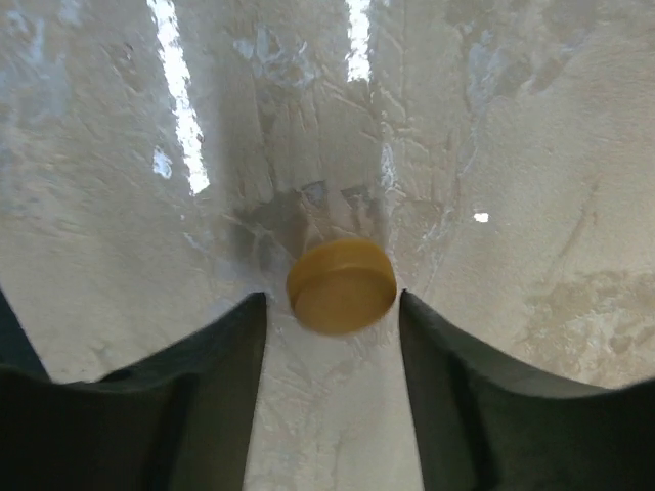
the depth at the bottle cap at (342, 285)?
Around 13.9 cm.
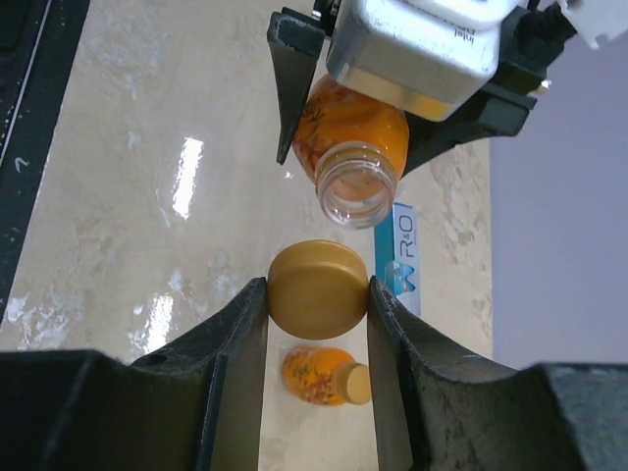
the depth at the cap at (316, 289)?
Around 13.8 cm.
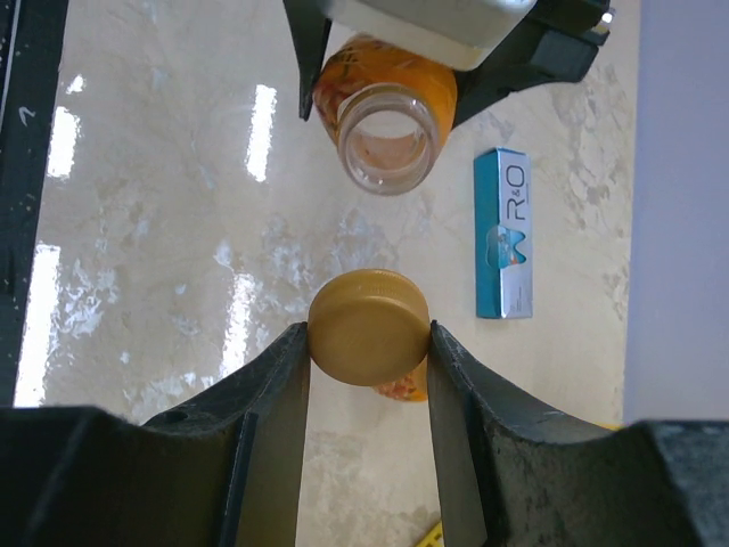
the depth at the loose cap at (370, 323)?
Around 13.6 cm.
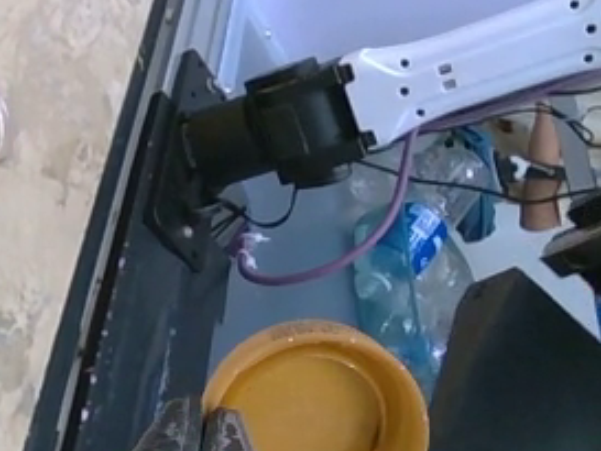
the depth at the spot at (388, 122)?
Around 58.9 cm.
